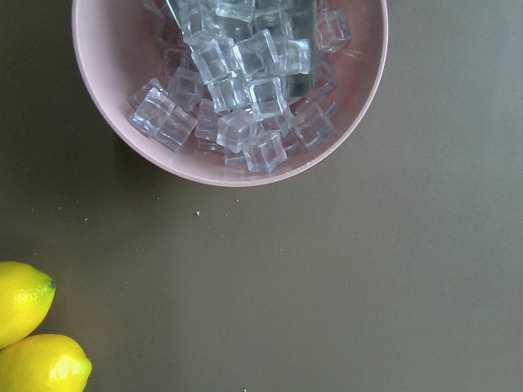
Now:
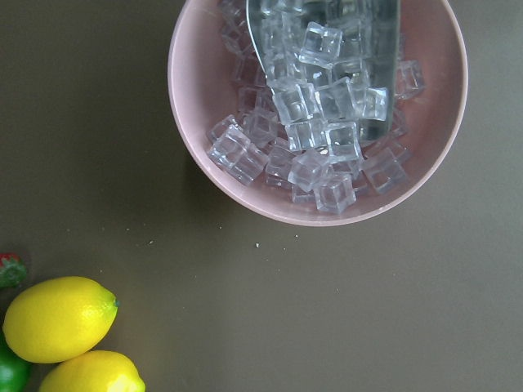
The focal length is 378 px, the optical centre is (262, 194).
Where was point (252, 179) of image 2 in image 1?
[181, 144]
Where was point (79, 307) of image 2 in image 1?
[10, 292]
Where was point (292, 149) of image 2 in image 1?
[216, 108]
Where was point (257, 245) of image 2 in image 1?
[197, 213]
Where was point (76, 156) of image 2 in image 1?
out of view
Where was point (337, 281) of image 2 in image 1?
[281, 242]
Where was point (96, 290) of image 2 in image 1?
[28, 273]
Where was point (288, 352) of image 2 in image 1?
[238, 316]
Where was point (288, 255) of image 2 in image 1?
[231, 220]
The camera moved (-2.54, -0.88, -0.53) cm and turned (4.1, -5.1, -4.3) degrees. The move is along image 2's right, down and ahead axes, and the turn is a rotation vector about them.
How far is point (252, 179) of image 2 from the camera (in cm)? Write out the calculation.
Same point in image 1: (181, 144)
Lens distortion: small
Corrected for the turn = (181, 144) rotated by (-4.1, 5.1, 4.3) degrees = (219, 167)
Disparity in x = 219 - 252 = -33 px
Pixels from centre = 219 - 262 = -43 px
Depth = (focal length · move right - pixels from centre · move ahead) / disparity = (378 · (-2.54) - (-43) · (-0.53)) / (-33) = (-960.12 - 22.79) / (-33) = -982.91 / (-33) = 29.8 cm
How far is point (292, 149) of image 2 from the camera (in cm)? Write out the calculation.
Same point in image 1: (216, 108)
Lens distortion: small
Corrected for the turn = (216, 108) rotated by (-4.1, 5.1, 4.3) degrees = (256, 135)
Disparity in x = 256 - 292 = -36 px
Pixels from centre = 256 - 262 = -6 px
Depth = (focal length · move right - pixels from centre · move ahead) / disparity = (378 · (-2.54) - (-6) · (-0.53)) / (-36) = (-960.12 - 3.18) / (-36) = -963.3 / (-36) = 26.8 cm
